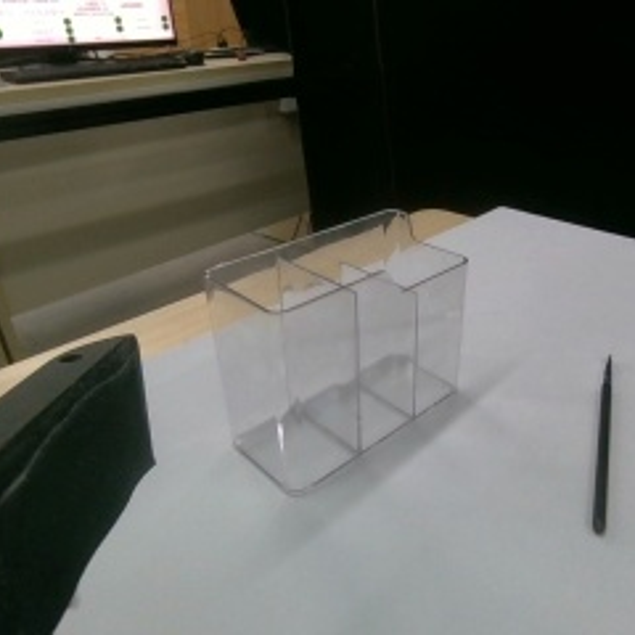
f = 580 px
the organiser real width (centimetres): 13
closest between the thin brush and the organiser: organiser
